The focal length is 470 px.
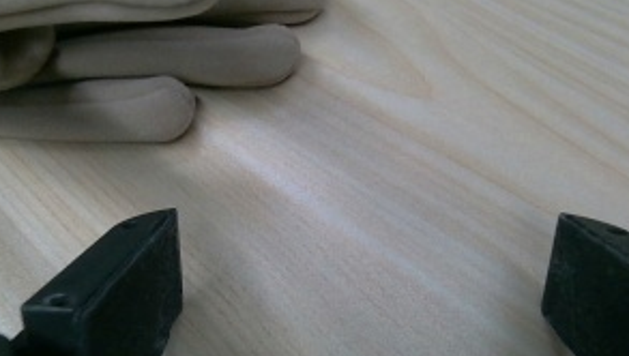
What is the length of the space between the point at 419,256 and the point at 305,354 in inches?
1.36

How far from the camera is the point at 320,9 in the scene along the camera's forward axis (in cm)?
15.0

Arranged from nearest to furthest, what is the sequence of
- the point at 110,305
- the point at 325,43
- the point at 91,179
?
the point at 110,305 → the point at 91,179 → the point at 325,43

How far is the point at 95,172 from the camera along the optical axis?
12.0 centimetres

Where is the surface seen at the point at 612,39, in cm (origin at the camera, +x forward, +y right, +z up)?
(14.5, 9.2, 4.3)

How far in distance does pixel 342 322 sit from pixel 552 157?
7.1 cm

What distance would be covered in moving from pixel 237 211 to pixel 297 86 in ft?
0.14

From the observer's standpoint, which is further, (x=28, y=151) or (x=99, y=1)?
(x=28, y=151)

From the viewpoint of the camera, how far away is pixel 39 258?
0.355ft

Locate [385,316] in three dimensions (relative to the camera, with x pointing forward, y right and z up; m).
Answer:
(0.101, 0.016, -0.030)

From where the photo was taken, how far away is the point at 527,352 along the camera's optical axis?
9.7 cm

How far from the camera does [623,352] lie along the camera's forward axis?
0.07 meters

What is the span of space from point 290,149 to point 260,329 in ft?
0.16

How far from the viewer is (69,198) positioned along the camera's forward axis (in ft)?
0.38

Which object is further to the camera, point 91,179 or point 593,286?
point 91,179

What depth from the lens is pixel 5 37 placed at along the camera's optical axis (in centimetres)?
10.9

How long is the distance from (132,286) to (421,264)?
0.212 ft

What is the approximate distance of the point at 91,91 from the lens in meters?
0.12

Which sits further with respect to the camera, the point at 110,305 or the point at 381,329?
the point at 381,329

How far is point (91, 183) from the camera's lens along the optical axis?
11.9 centimetres

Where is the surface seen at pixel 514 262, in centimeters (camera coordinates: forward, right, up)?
(10.7, 4.7, -2.0)

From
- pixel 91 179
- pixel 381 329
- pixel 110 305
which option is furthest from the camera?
pixel 91 179
